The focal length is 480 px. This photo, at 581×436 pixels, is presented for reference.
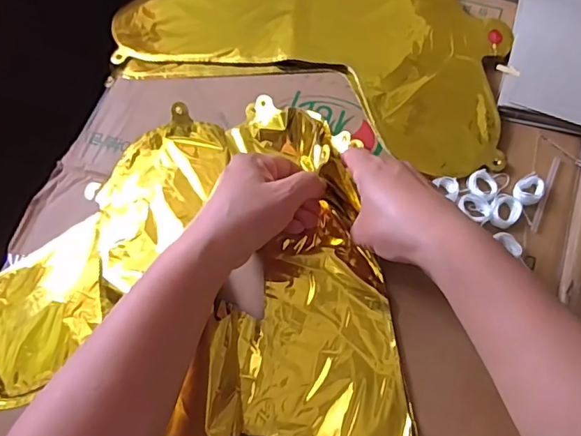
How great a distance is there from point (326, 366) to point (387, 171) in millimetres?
162

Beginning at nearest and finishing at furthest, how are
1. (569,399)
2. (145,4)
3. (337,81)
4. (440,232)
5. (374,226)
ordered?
(569,399), (440,232), (374,226), (337,81), (145,4)

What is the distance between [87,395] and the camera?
0.948ft

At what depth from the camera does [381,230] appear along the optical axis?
12.88 inches

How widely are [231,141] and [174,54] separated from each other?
0.137 metres

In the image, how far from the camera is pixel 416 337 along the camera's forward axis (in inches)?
14.79

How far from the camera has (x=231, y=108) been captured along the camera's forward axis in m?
0.505

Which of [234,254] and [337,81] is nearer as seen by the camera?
[234,254]

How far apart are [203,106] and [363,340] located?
283 mm

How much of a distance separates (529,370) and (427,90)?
306 mm

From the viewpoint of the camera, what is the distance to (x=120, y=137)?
0.512m

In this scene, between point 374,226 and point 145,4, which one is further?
point 145,4

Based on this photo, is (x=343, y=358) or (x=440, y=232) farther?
(x=343, y=358)

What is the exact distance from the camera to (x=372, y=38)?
51.4cm

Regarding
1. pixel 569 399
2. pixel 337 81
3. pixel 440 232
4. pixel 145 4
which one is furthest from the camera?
pixel 145 4

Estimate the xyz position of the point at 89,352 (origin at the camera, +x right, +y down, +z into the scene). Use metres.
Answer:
(-0.123, 0.085, 0.306)

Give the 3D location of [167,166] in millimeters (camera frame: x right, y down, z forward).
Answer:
(-111, -45, 474)

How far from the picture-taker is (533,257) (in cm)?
39.7

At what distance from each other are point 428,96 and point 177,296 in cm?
30.6

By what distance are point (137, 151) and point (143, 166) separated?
0.67 inches

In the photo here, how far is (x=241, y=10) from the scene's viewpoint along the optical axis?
553 millimetres

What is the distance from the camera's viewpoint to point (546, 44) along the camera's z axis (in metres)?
0.472

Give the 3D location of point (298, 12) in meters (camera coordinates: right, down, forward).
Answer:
(0.013, -0.211, 0.537)
